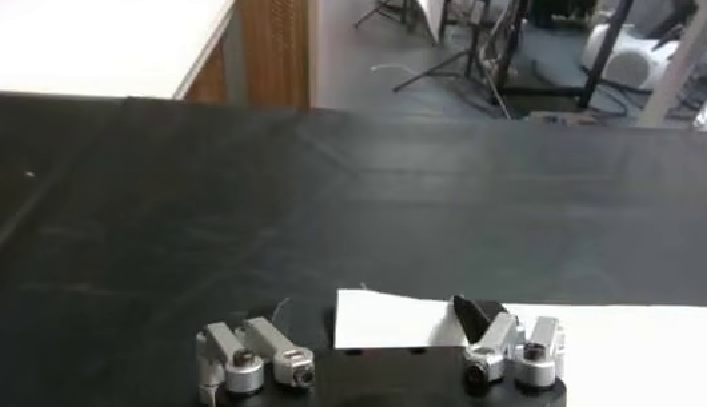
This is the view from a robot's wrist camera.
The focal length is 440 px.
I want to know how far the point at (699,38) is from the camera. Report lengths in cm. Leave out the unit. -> 135.5
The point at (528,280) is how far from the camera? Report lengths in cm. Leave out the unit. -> 24.5
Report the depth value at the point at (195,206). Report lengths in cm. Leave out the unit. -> 27.2
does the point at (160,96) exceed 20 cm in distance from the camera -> Yep
